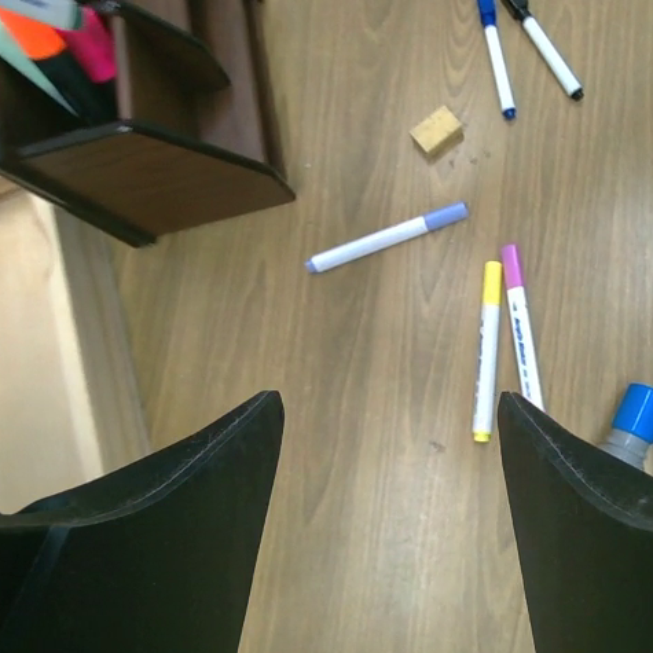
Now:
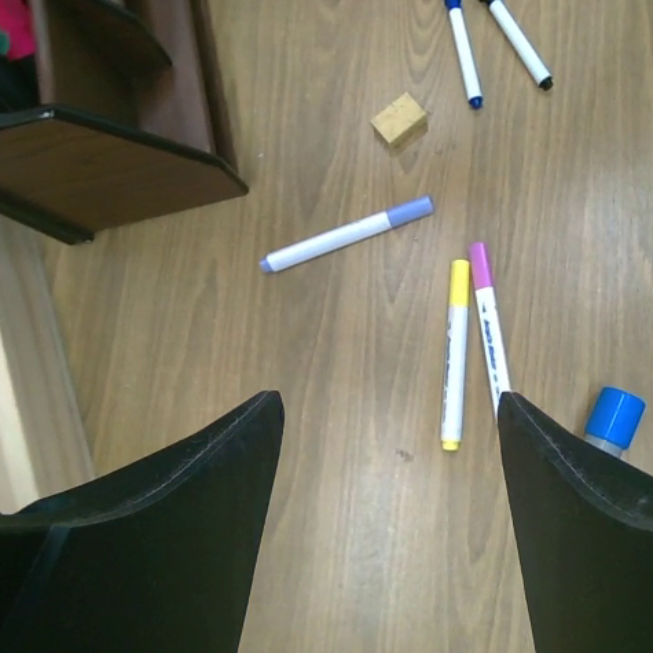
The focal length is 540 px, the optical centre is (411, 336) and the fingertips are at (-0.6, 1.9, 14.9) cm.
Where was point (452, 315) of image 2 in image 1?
[484, 313]
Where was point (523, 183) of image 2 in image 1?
[554, 189]
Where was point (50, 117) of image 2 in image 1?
[125, 131]
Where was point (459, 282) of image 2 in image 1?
[492, 282]
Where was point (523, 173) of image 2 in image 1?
[554, 180]
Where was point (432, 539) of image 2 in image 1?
[462, 527]
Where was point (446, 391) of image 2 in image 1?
[477, 385]
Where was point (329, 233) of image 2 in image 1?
[369, 236]
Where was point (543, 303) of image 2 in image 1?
[572, 302]
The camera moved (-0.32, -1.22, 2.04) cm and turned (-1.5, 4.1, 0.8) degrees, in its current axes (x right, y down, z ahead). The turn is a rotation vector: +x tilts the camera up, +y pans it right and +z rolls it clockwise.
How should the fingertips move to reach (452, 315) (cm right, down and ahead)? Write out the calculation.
Match in image 1: (484, 313)
Lens distortion: small
With the camera's turn undone = (484, 313) rotated by (1.5, -4.1, -0.8) degrees = (445, 298)
Disparity in y = 298 − 315 = -17 px
Pixels from centre = 298 − 336 = -38 px
Depth = (focal length × move down − pixels from centre × move ahead) ÷ disparity = (540 × (-1.22) − (-38) × 2.04) ÷ (-17) = (-658.8 − (-77.52)) ÷ (-17) = -581.28 ÷ (-17) = 34.2 cm
Right of the camera = (x − centre x) × depth ÷ focal length = (452 − 411) × 34.2 ÷ 540 = 2.6 cm
Down from the camera = (y − centre y) × depth ÷ focal length = (315 − 336) × 34.2 ÷ 540 = -1.3 cm
Offset = (right, down, depth) − fingertips = (2.6, -1.3, 34.2) − (-0.6, 1.9, 14.9) = (3.2, -3.2, 19.3) cm
Between the fingers? no
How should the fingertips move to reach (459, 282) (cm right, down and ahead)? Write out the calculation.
Match in image 1: (492, 282)
Lens distortion: small
With the camera's turn undone = (492, 282) rotated by (1.5, -4.1, -0.8) degrees = (452, 267)
Disparity in y = 267 − 282 = -15 px
Pixels from centre = 267 − 336 = -69 px
Depth = (focal length × move down − pixels from centre × move ahead) ÷ disparity = (540 × (-1.22) − (-69) × 2.04) ÷ (-15) = (-658.8 − (-140.76)) ÷ (-15) = -518.04 ÷ (-15) = 34.5 cm
Right of the camera = (x − centre x) × depth ÷ focal length = (459 − 411) × 34.5 ÷ 540 = 3.1 cm
Down from the camera = (y − centre y) × depth ÷ focal length = (282 − 336) × 34.5 ÷ 540 = -3.5 cm
Offset = (right, down, depth) − fingertips = (3.1, -3.5, 34.5) − (-0.6, 1.9, 14.9) = (3.7, -5.4, 19.6) cm
Between the fingers? no
